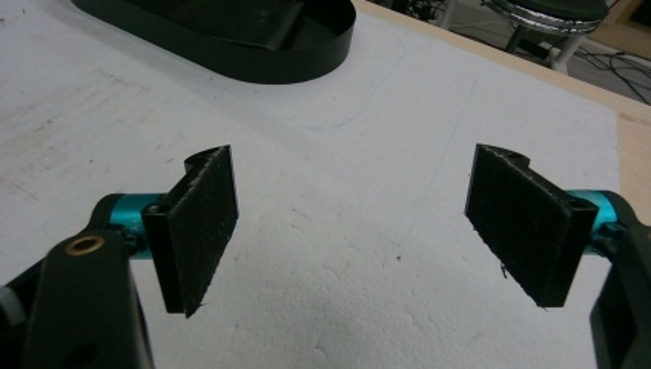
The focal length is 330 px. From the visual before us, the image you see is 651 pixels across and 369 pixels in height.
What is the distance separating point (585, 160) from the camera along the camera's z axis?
0.850ft

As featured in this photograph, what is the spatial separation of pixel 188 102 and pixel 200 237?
181 millimetres

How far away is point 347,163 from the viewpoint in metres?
0.225

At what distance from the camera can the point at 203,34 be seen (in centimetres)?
24.5

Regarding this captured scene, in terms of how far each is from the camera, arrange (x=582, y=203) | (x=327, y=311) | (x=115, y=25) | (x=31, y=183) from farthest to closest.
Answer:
(x=115, y=25) > (x=31, y=183) > (x=327, y=311) > (x=582, y=203)

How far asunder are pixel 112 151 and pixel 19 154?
0.050 meters

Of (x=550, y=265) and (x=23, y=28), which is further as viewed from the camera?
(x=23, y=28)

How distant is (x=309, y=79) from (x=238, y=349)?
0.679ft

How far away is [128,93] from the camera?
238 millimetres

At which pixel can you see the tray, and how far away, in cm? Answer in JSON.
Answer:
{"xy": [307, 63], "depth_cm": 26.2}

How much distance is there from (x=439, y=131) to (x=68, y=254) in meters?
0.246

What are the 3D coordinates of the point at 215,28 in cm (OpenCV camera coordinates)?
(-9.1, -13.1, 27.7)

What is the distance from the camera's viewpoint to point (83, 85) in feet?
0.780

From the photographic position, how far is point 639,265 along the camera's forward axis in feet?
0.209

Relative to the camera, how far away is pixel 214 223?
0.097 m

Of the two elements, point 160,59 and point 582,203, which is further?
point 160,59

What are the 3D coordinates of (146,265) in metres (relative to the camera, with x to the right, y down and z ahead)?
(-0.089, 0.040, 0.166)

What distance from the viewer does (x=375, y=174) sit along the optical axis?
22.3cm
